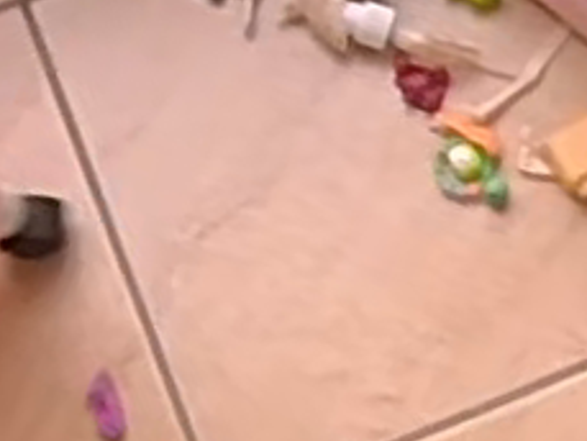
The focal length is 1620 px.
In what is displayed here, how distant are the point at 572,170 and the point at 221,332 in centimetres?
19.7

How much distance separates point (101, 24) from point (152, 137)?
73mm

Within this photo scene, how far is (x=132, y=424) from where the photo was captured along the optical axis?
0.807 metres

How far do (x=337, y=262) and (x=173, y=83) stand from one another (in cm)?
13.5

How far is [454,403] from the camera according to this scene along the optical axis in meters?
0.807

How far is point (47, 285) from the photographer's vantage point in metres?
0.832

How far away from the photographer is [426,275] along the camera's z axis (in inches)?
32.56

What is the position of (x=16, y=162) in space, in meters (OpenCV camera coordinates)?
(-0.146, -0.031, 0.859)

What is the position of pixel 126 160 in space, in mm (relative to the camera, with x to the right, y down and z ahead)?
(-88, -32, 857)

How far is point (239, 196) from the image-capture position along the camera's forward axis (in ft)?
2.780

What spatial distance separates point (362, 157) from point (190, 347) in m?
0.134

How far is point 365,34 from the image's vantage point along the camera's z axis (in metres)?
0.864

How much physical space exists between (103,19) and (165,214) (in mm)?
120

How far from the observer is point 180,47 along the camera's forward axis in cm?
88.0

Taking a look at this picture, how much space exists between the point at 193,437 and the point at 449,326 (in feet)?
0.458

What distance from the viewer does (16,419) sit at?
0.811m

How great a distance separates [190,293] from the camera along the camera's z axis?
0.830 metres

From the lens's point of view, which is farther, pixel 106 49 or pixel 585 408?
pixel 106 49

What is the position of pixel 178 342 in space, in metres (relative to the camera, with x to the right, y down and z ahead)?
(-0.058, 0.061, 0.821)
